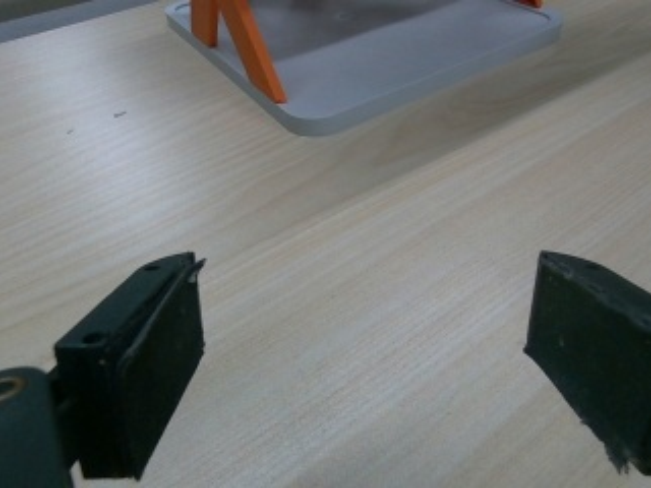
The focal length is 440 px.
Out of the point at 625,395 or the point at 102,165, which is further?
the point at 102,165

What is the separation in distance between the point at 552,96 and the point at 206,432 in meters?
0.27

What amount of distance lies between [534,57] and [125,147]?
0.28 m

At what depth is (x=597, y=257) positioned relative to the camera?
18.5cm

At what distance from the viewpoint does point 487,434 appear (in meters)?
0.14

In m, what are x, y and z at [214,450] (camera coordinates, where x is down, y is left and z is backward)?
(0.064, 0.034, -0.137)

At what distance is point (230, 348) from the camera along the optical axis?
0.531ft

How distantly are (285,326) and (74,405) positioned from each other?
0.347 feet

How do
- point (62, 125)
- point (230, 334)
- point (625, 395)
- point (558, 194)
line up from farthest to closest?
point (62, 125) > point (558, 194) > point (230, 334) > point (625, 395)

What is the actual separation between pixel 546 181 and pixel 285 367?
15.9cm

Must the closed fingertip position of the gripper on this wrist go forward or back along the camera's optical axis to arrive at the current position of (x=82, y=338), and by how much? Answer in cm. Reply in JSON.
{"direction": "back", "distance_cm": 4.8}

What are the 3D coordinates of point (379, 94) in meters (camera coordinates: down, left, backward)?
(-0.092, -0.033, -0.271)

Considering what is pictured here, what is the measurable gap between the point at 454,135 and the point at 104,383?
0.23m

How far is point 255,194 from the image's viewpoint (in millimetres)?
224

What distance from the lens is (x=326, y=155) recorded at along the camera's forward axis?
0.800 feet

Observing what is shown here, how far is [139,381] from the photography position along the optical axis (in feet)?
0.23

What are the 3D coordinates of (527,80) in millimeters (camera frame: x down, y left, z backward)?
(-109, -135, -291)

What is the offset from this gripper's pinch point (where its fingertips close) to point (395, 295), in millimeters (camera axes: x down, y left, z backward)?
(13, -17, -62)

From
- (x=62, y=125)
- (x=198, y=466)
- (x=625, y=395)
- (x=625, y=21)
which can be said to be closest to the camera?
(x=625, y=395)

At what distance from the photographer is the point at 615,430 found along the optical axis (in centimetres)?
7.3

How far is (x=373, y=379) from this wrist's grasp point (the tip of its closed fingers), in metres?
0.05

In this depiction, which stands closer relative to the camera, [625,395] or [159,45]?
[625,395]

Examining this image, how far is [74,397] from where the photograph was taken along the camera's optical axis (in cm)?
6.5

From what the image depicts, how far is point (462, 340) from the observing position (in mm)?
160

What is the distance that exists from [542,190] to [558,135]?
54 millimetres

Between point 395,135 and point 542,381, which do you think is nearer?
point 542,381

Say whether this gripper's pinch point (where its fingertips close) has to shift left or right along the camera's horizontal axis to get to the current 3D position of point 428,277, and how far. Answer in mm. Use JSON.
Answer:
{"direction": "right", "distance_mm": 31}
